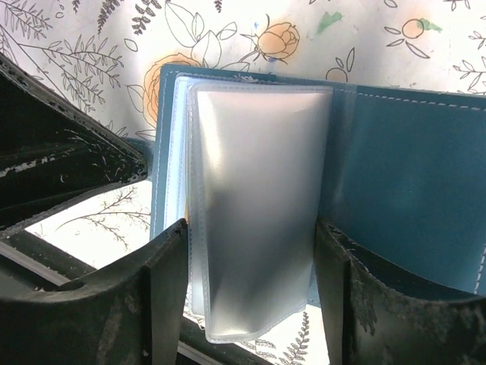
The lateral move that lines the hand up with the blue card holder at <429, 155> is 54 mm to the right.
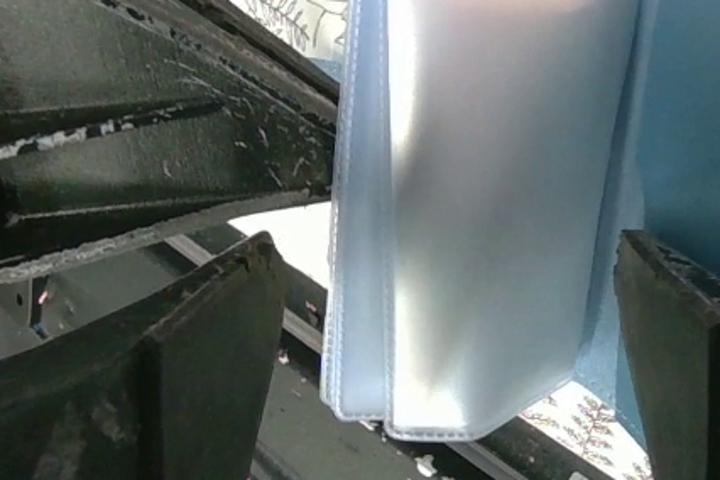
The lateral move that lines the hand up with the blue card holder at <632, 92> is 35 mm to the right.
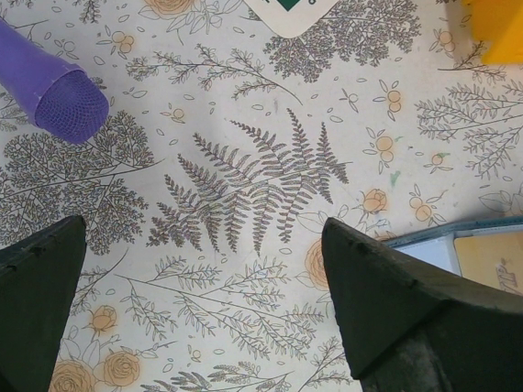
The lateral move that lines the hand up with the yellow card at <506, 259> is 213 mm to the right.
